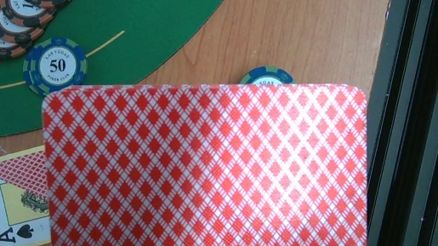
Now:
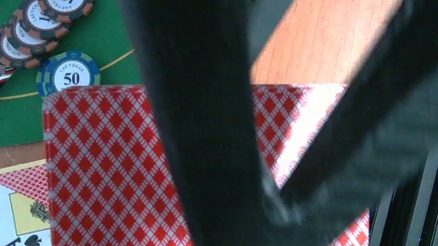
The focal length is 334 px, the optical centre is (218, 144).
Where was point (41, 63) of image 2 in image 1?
[26, 51]
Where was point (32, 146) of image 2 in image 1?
[22, 136]
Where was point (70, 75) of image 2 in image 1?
[56, 62]
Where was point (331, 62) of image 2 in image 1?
[324, 37]
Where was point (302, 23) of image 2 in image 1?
out of view
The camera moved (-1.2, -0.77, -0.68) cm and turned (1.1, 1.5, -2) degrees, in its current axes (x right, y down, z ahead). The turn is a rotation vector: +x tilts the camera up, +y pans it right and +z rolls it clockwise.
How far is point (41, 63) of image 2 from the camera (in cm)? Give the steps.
In image 1: (26, 51)
Lens distortion: small
Corrected for the turn = (26, 51) rotated by (-1.1, -1.5, 2) degrees = (19, 50)
Shift in x = 19 - 41 = -22 px
Pixels from centre = 19 - 218 = -199 px
Depth = (focal length * move right - pixels from centre * move ahead) / shift = (334 * (-1.2) - (-199) * (-0.68)) / (-22) = (-400.8 - 135.32) / (-22) = -536.12 / (-22) = 24.4 cm
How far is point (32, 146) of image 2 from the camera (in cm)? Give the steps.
In image 1: (22, 136)
Lens distortion: small
Corrected for the turn = (22, 136) rotated by (-1.1, -1.5, 2) degrees = (10, 135)
Shift in x = 10 - 32 = -22 px
Pixels from centre = 10 - 218 = -208 px
Depth = (focal length * move right - pixels from centre * move ahead) / shift = (334 * (-1.2) - (-208) * (-0.68)) / (-22) = (-400.8 - 141.44) / (-22) = -542.24 / (-22) = 24.6 cm
